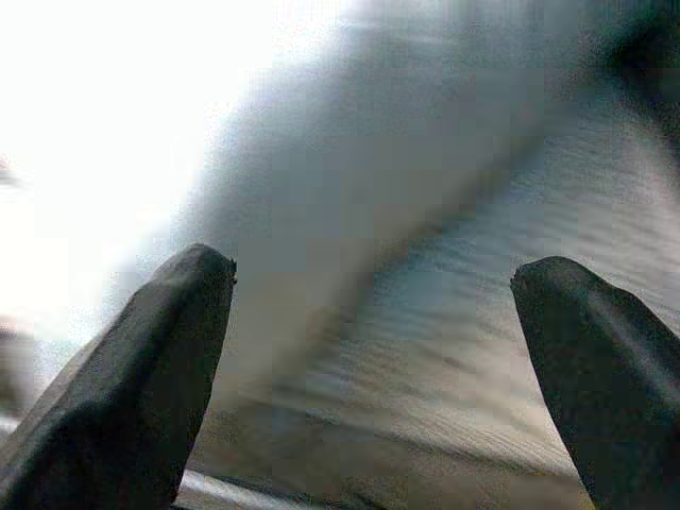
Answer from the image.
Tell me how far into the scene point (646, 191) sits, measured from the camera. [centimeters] The depth is 30.2 cm.
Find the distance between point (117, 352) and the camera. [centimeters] About 6.1 cm from the camera.
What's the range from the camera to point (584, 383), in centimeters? Roughly 7.4 cm.
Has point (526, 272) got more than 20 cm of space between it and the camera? No.
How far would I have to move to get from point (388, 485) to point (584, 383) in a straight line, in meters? Straight line: 0.171 m.
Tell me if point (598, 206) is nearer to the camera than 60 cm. Yes.
